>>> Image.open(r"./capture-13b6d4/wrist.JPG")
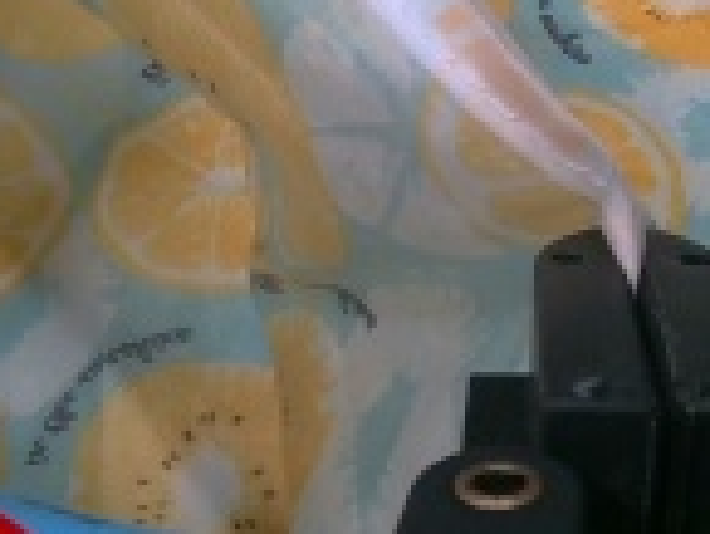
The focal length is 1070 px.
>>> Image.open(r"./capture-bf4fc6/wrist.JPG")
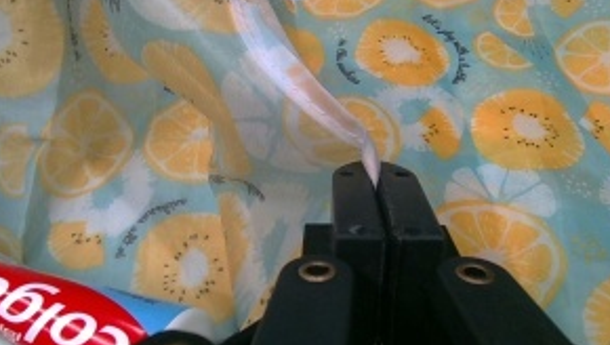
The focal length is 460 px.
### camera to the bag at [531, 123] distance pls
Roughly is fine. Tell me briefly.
Roughly 199 millimeters.

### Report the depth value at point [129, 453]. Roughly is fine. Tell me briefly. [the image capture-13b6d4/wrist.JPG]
186 millimeters.

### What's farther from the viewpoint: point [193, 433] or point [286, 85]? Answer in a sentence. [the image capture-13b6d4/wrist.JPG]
Point [193, 433] is the more distant one.

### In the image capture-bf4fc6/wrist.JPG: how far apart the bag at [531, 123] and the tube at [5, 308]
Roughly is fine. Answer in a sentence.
That's roughly 206 millimeters.

